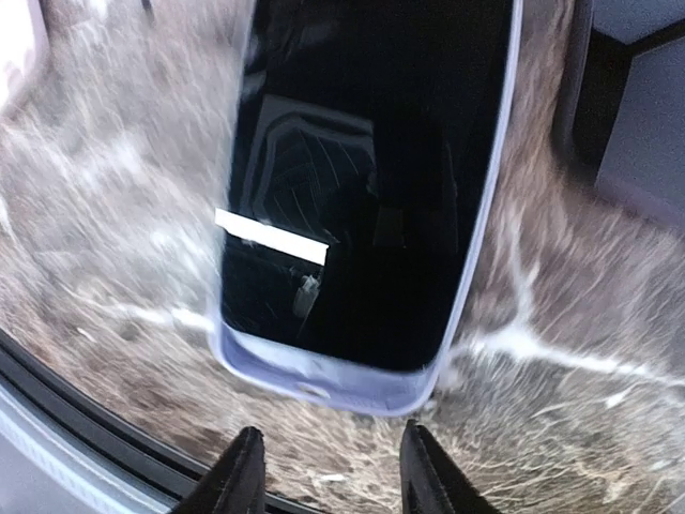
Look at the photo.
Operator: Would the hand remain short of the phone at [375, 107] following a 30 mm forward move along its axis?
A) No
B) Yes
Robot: B)
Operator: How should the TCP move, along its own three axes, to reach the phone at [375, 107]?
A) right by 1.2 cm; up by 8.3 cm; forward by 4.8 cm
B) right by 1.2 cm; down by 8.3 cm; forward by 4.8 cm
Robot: A)
